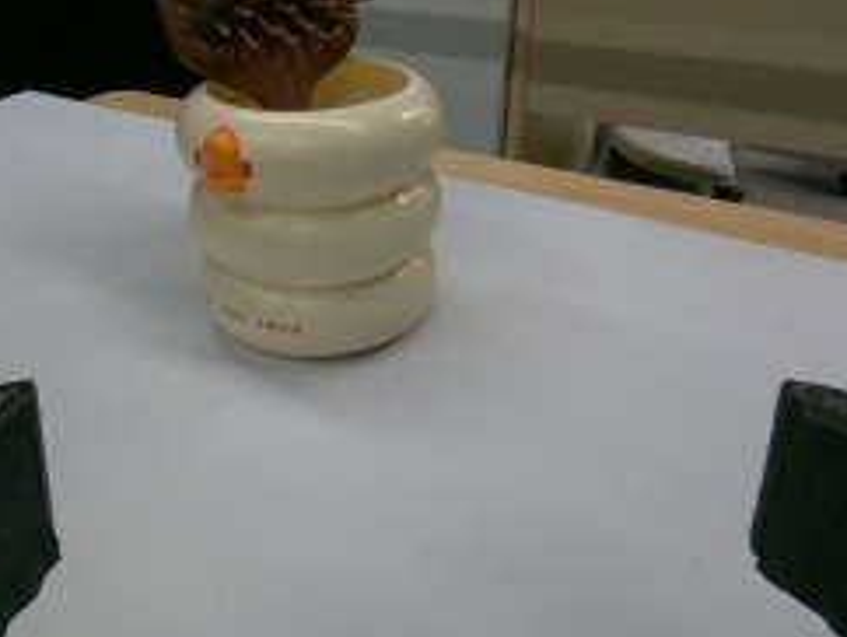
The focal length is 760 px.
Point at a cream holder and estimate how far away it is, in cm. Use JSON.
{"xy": [313, 201], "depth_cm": 26.5}
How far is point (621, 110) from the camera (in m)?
1.399
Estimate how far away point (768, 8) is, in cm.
118.1
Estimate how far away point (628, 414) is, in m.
0.275
